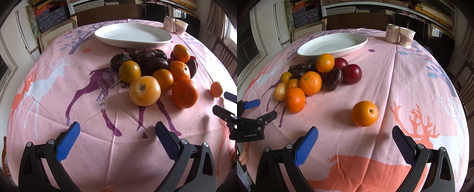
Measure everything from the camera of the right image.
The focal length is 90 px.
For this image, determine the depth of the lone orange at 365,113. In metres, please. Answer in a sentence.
The lone orange at 365,113 sits 0.11 metres from the camera.
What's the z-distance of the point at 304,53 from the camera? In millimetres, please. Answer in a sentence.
The camera sees the point at 304,53 at a depth of 276 millimetres.
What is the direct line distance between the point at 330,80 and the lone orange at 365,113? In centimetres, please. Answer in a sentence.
The estimated distance from the lone orange at 365,113 to the point at 330,80 is 9 centimetres.
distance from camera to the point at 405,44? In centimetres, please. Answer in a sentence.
In this image, the depth of the point at 405,44 is roughly 32 centimetres.
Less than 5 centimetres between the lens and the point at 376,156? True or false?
false
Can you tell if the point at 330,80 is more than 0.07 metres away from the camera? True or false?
true
